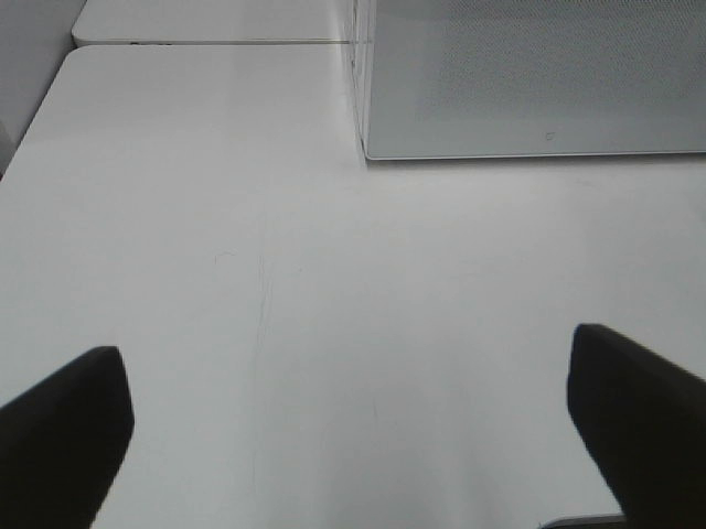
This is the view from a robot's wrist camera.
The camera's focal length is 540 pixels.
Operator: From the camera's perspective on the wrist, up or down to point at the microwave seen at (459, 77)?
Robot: up
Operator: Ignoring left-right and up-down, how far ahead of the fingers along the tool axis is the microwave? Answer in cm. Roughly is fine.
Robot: 39 cm
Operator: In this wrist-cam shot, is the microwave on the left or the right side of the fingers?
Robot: right
